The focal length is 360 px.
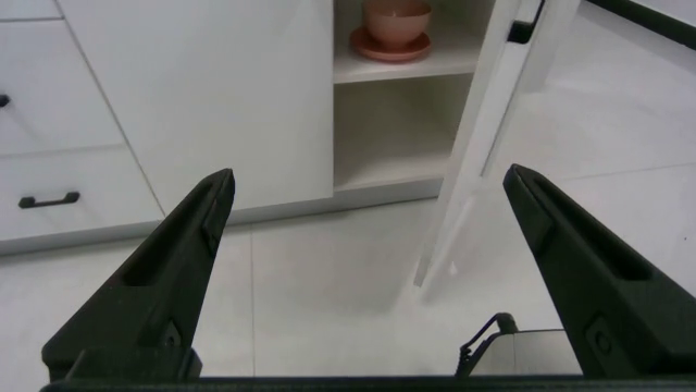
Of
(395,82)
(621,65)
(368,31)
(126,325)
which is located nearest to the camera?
(126,325)

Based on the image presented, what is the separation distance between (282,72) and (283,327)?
1.654 ft

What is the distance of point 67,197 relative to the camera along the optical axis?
695mm

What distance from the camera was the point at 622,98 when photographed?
151.1cm

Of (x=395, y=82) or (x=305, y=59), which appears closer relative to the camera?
(x=305, y=59)

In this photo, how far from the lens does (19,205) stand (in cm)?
68.0

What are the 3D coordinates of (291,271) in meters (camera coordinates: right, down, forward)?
(-0.136, 0.162, 0.835)

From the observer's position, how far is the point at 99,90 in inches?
22.56

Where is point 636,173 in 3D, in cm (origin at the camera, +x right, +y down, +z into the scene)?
(96.0, -9.7, 118.6)

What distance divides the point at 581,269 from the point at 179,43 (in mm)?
622

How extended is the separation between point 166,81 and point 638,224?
4.118ft

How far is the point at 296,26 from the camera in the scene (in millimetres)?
574

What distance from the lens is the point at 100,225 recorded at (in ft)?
2.530

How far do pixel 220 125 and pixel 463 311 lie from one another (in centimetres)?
63.7

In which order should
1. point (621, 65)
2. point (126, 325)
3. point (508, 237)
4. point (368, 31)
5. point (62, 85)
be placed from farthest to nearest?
1. point (621, 65)
2. point (508, 237)
3. point (368, 31)
4. point (62, 85)
5. point (126, 325)

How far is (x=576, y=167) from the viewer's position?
1.193 metres

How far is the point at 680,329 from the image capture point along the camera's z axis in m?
0.068

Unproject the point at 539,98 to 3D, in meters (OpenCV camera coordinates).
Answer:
(0.795, -0.436, 1.486)

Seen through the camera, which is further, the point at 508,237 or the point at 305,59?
the point at 508,237

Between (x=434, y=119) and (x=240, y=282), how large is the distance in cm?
70.0

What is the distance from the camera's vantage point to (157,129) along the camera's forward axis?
64.1 cm

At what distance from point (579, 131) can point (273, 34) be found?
1250 mm
